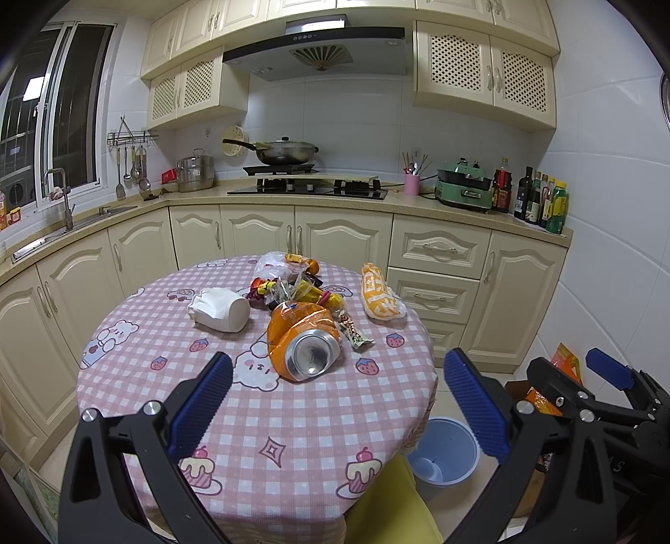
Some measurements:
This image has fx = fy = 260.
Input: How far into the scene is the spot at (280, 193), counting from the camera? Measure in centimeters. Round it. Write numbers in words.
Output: One hundred nine centimetres
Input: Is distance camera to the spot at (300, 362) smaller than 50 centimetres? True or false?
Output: True
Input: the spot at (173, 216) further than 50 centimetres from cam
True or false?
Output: True
